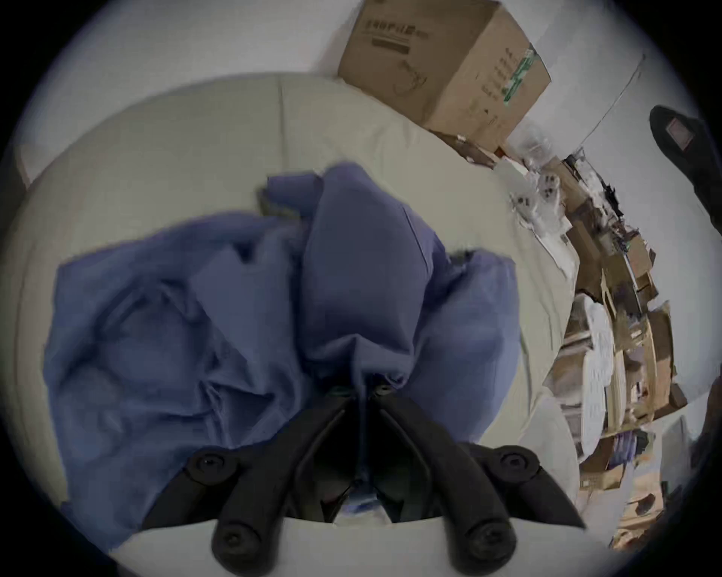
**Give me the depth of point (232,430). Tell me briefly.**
I'd estimate 93 mm.

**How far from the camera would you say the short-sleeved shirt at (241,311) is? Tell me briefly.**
Estimated at 103 mm.

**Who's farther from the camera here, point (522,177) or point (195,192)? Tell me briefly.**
Farther: point (522,177)

